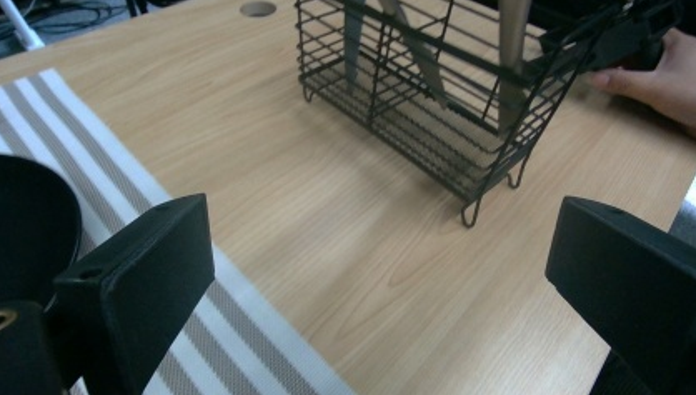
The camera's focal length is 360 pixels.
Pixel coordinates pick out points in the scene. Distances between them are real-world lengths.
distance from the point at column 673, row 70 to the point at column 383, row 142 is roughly 11.1 inches
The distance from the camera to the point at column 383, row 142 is 11.9 inches.
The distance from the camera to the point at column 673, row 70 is 13.1 inches.
